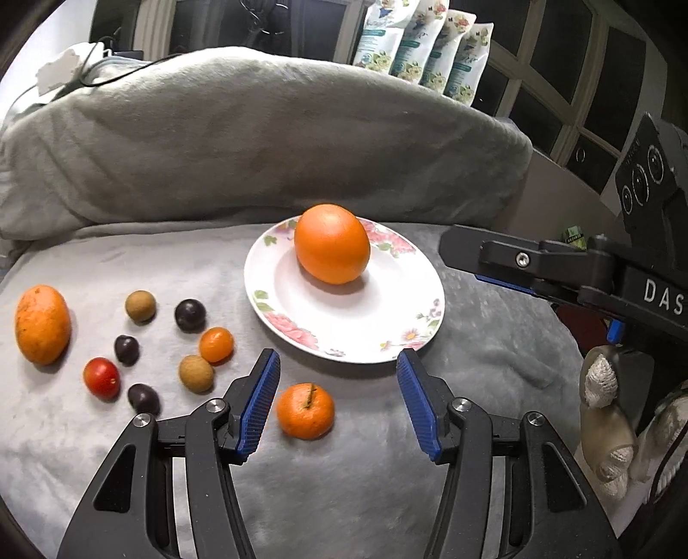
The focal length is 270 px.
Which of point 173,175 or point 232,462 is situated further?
point 173,175

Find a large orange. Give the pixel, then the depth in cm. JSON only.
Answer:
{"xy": [332, 243], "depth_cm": 21.6}

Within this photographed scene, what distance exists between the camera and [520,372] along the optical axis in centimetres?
21.7

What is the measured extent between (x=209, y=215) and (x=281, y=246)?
11.5 centimetres

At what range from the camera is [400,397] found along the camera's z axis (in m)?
0.188

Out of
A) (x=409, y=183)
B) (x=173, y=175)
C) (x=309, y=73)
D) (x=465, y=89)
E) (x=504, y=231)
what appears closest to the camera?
(x=309, y=73)

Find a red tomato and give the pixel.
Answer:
(101, 377)

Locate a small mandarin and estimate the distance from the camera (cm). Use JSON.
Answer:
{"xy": [305, 411], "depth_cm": 14.6}

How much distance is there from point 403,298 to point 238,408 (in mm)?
200

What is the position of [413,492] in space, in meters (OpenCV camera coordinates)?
(0.051, 0.141, 0.135)

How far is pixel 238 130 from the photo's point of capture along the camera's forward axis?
211 mm

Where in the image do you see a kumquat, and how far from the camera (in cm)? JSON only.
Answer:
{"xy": [216, 344], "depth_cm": 17.3}

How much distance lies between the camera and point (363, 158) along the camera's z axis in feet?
0.921

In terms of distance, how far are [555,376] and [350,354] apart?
0.251 m

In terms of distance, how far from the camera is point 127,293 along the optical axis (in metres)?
0.196

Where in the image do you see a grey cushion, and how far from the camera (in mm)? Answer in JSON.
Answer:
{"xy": [258, 142], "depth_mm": 228}

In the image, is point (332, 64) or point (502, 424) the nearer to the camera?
point (502, 424)

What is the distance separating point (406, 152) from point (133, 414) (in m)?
0.382

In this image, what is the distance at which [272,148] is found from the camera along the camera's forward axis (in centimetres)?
23.7

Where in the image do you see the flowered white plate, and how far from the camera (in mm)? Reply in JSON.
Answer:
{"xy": [344, 331], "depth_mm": 218}

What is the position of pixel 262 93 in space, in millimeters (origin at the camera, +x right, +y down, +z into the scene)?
(-72, -181, 193)

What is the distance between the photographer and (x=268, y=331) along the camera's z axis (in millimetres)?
209

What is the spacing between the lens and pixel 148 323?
0.184 metres
